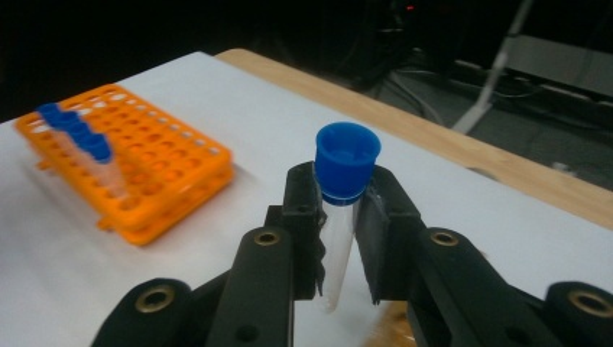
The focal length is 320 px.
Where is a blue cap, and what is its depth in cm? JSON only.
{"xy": [347, 142], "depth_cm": 7.8}
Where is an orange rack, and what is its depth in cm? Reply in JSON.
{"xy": [172, 162], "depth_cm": 31.1}
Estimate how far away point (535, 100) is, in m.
1.70
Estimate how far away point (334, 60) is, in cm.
159.0
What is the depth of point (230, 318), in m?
0.05
